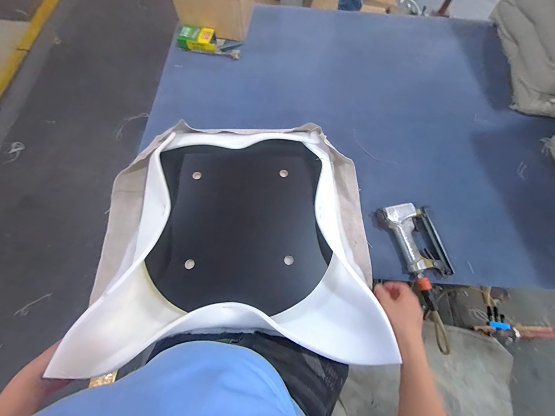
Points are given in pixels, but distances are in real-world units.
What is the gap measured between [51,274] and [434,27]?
215.3 centimetres

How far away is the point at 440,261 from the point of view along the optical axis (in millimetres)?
593

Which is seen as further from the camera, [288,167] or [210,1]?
[210,1]

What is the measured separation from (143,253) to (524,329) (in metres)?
1.812

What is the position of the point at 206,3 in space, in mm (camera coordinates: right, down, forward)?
(-224, -642, 763)

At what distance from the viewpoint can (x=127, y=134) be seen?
1.660 metres

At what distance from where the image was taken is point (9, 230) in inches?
53.93

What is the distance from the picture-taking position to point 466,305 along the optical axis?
49.95 inches

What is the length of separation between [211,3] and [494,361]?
1910mm

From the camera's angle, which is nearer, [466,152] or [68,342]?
[68,342]

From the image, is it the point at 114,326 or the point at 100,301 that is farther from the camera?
the point at 114,326

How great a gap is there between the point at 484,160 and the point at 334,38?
625mm

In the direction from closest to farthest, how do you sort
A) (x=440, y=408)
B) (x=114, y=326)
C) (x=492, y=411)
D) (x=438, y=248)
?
(x=440, y=408)
(x=114, y=326)
(x=438, y=248)
(x=492, y=411)

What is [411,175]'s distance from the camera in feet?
2.408

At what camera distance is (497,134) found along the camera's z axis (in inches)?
29.15

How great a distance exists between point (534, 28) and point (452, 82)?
0.810ft

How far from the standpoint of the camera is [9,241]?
4.492 feet

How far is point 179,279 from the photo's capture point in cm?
52.6

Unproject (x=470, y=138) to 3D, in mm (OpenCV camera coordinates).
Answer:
(589, -210, 743)

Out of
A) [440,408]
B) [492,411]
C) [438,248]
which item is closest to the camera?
[440,408]

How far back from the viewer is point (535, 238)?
64.1 cm

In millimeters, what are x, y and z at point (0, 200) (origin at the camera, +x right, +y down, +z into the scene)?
(-1503, -41, 1324)

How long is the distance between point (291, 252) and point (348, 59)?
0.706 meters
